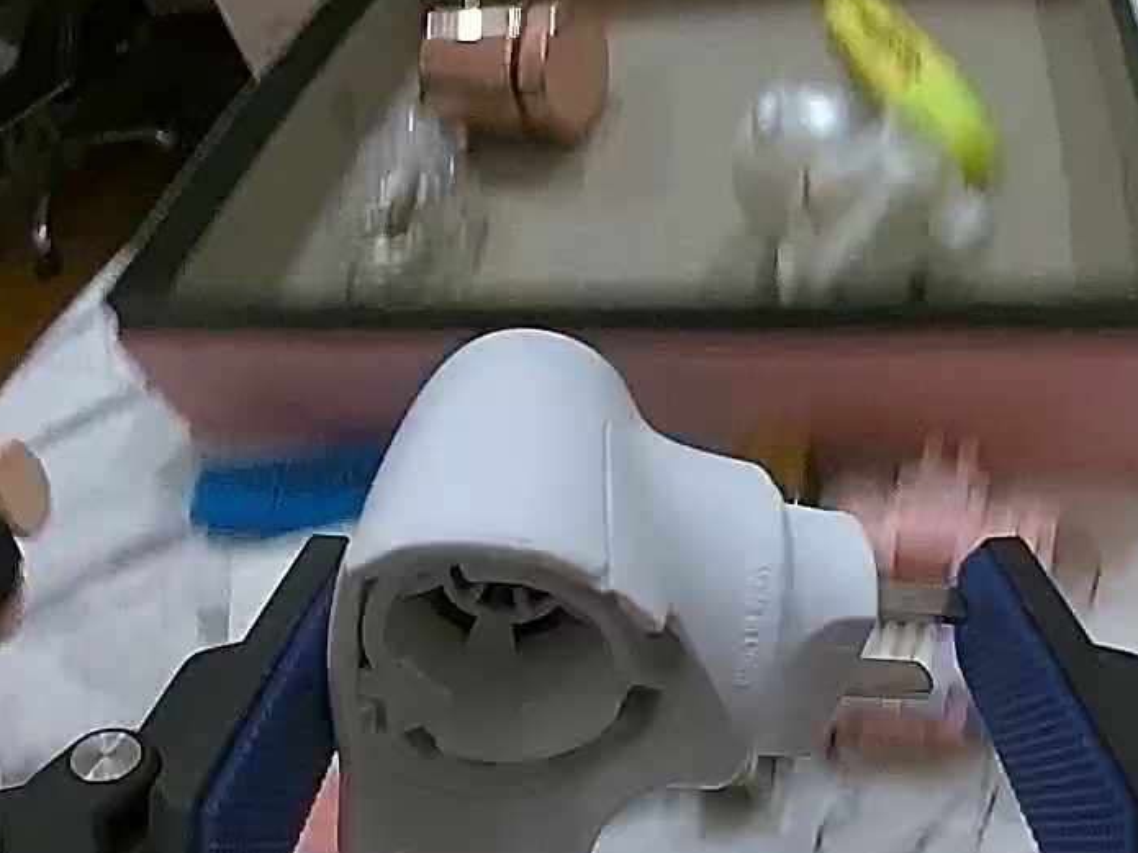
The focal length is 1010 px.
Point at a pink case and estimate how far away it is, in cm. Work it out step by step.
Location: (514, 67)
Edge pixels: (421, 76), (608, 76)
Apparent size = 608 - 421 = 187 px
True size ≈ 6.3 cm
Depth = focal length × true size / apparent size = 1010 × 6.3 / 187 = 34.0 cm
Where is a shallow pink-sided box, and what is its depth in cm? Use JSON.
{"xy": [680, 379], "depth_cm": 21.3}
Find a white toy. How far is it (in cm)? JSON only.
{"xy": [860, 174], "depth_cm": 22.1}
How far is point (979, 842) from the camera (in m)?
0.163
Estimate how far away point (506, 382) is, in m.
0.100
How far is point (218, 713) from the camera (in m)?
0.076
